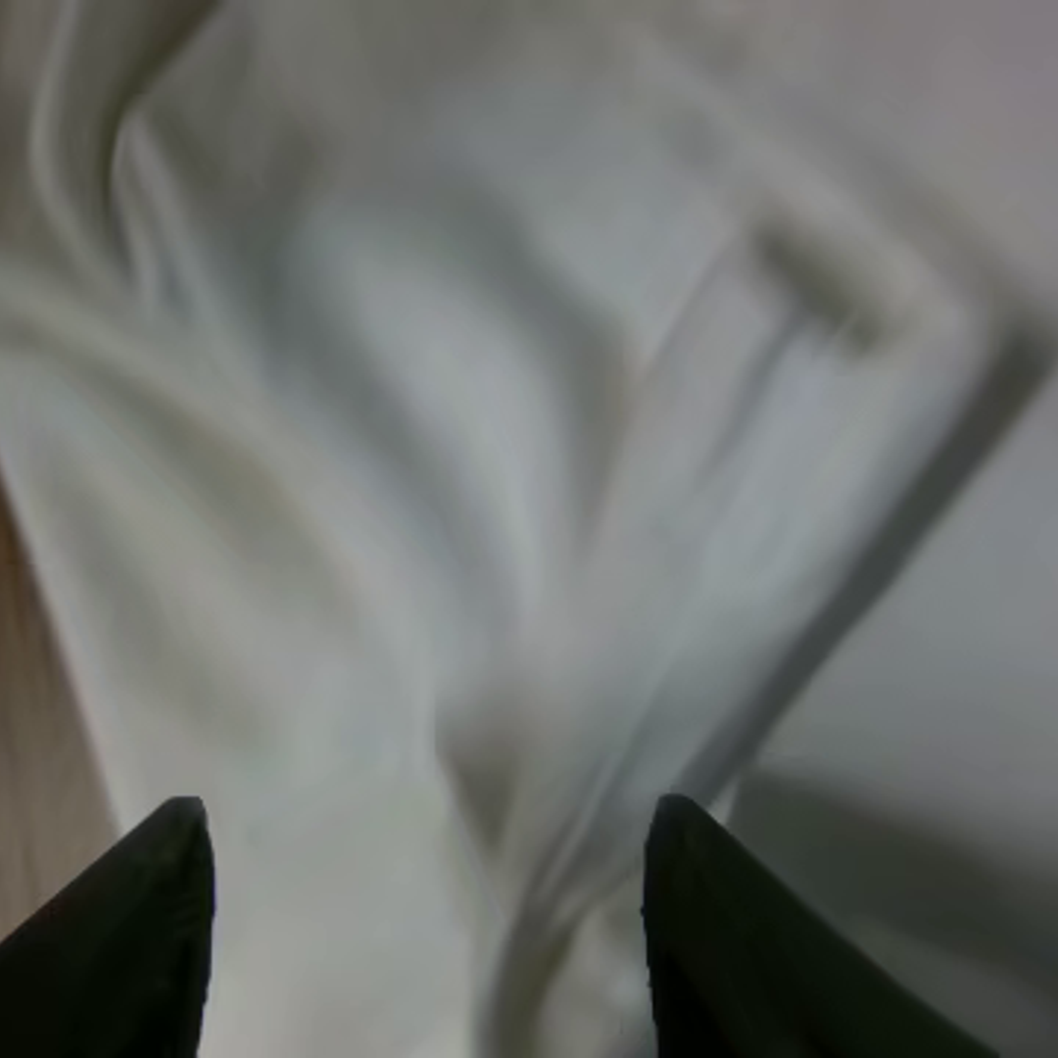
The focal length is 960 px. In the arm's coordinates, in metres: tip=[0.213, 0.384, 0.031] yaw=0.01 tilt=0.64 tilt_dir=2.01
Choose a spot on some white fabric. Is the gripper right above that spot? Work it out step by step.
White fabric: pixel (339, 239)
Where the gripper would land: (496, 827)
Offset right in the image ≈ -0.021 m
Offset up in the image ≈ 0.081 m
Image right, in the arm's axes = (cos(yaw), sin(yaw)) = (cos(0.01), sin(0.01)) = (1.000, 0.010)
Image up, in the arm's axes = (-sin(yaw), cos(yaw)) = (-0.010, 1.000)
Move = offset right × image right + offset up × image up = -0.021 × (1.000, 0.010) + 0.081 × (-0.010, 1.000) = (-0.022, 0.081) m
Target = tip + move = (0.213, 0.384) + (-0.022, 0.081) = (0.191, 0.465) m
Length of the move = √((-0.022)² + 0.081²) = 0.084 m
Lined up (within 0.02 m)? 0.084 ≥ 0.02, so no
